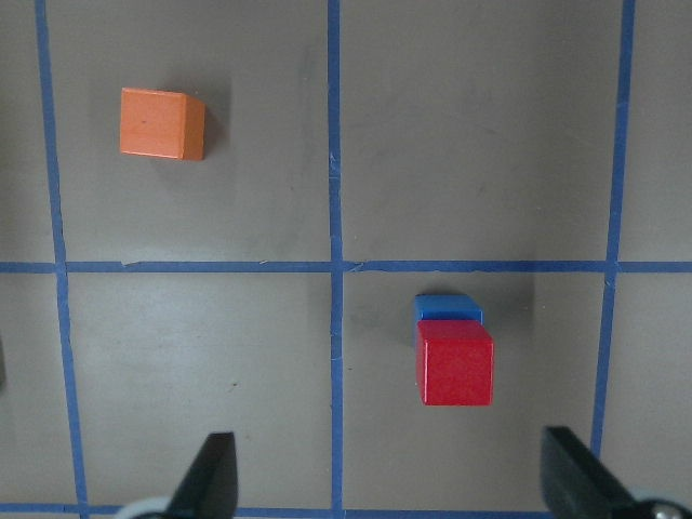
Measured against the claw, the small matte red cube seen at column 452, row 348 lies right.
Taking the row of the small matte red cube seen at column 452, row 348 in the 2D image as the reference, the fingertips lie below it.
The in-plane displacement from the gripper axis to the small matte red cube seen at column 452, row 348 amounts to 2.4 inches to the right and 1.0 inches down.
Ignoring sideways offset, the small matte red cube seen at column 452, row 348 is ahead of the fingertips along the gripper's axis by 7.5 inches.
